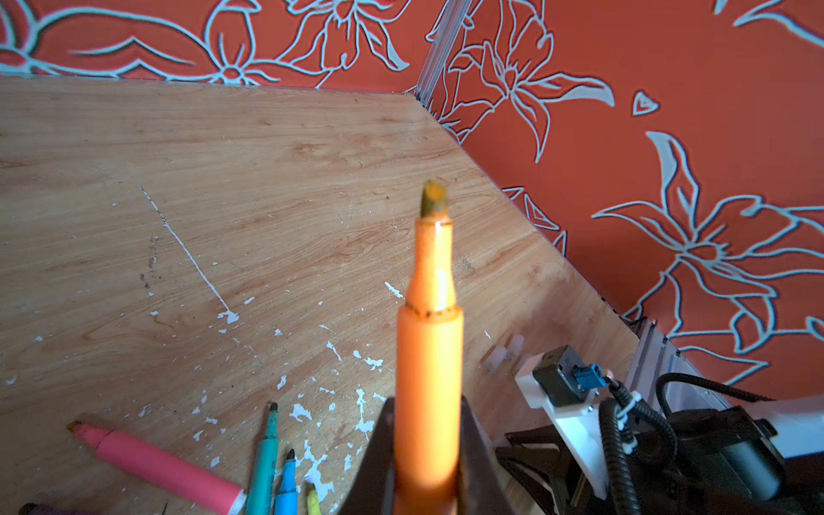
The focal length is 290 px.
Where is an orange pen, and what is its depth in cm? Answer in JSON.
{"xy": [430, 317], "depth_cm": 6.3}
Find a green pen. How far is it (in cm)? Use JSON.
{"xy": [267, 458], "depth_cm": 21.9}
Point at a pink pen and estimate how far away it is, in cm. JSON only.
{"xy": [133, 455], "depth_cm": 19.3}
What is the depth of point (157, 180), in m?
0.32
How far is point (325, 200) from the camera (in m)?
0.41
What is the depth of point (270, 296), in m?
0.30
